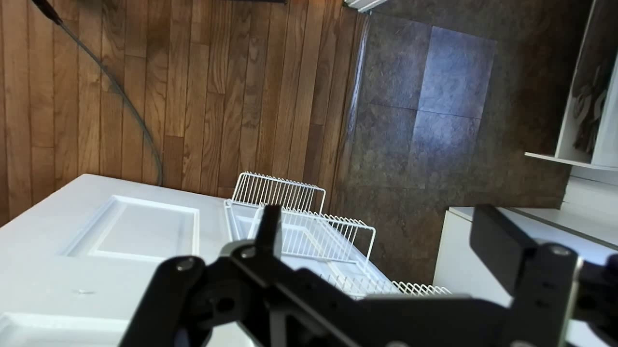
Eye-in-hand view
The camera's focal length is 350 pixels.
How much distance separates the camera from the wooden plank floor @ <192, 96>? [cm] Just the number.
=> 107.1
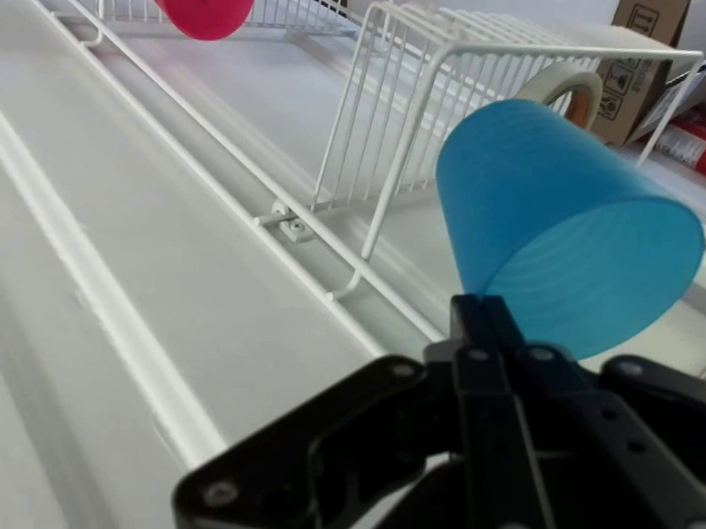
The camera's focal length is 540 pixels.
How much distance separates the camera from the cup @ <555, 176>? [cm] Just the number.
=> 15.3
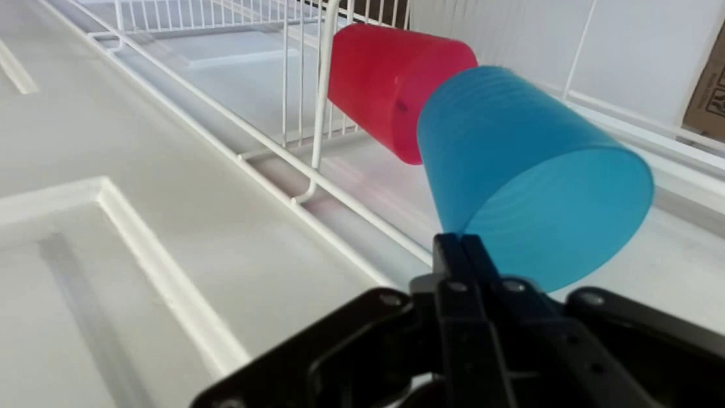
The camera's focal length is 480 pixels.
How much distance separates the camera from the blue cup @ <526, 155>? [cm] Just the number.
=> 14.7
